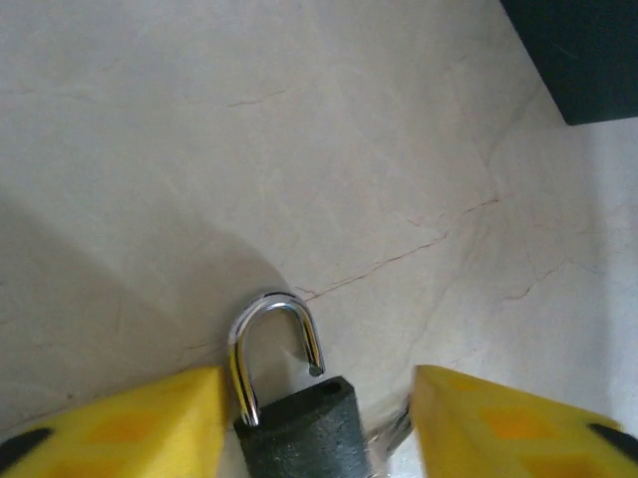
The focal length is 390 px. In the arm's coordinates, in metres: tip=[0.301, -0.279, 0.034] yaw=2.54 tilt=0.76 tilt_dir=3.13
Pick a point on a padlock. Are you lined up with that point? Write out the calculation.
Padlock: pixel (299, 432)
Going straight down, the gripper lands at: (280, 368)
Error right in the picture ≈ -0.003 m
Error up in the picture ≈ -0.011 m
Picture right, in the arm's axes = (cos(yaw), sin(yaw)) = (cos(2.54), sin(2.54)) = (-0.824, 0.566)
Picture up, in the arm's axes = (-sin(yaw), cos(yaw)) = (-0.566, -0.824)
Move = error right × picture right + error up × picture up = -0.003 × (-0.824, 0.566) + (-0.011) × (-0.566, -0.824) = (0.009, 0.007) m
New position = tip + move = (0.301, -0.279) + (0.009, 0.007) = (0.310, -0.272) m
Length of the move = √(0.009² + 0.007²) = 0.011 m
Lined up (within 0.02 m)? 0.011 < 0.02, so yes
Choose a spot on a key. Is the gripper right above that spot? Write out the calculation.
Key: pixel (391, 436)
Going straight down, the gripper lands at: (280, 368)
Error right in the picture ≈ 0.046 m
Error up in the picture ≈ -0.037 m
Picture right, in the arm's axes = (cos(yaw), sin(yaw)) = (cos(2.54), sin(2.54)) = (-0.824, 0.566)
Picture up, in the arm's axes = (-sin(yaw), cos(yaw)) = (-0.566, -0.824)
Move = error right × picture right + error up × picture up = 0.046 × (-0.824, 0.566) + (-0.037) × (-0.566, -0.824) = (-0.017, 0.057) m
New position = tip + move = (0.301, -0.279) + (-0.017, 0.057) = (0.284, -0.222) m
Length of the move = √((-0.017)² + 0.057²) = 0.059 m
Lined up (within 0.02 m)? 0.059 ≥ 0.02, so no
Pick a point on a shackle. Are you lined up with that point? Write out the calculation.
Shackle: pixel (272, 334)
Going straight down, the gripper lands at: (280, 368)
Error right in the picture ≈ -0.002 m
Error up in the picture ≈ 0.010 m
Picture right, in the arm's axes = (cos(yaw), sin(yaw)) = (cos(2.54), sin(2.54)) = (-0.824, 0.566)
Picture up, in the arm's axes = (-sin(yaw), cos(yaw)) = (-0.566, -0.824)
Move = error right × picture right + error up × picture up = -0.002 × (-0.824, 0.566) + 0.010 × (-0.566, -0.824) = (-0.004, -0.009) m
New position = tip + move = (0.301, -0.279) + (-0.004, -0.009) = (0.297, -0.288) m
Length of the move = √((-0.004)² + (-0.009)²) = 0.010 m
Lined up (within 0.02 m)? 0.010 < 0.02, so yes
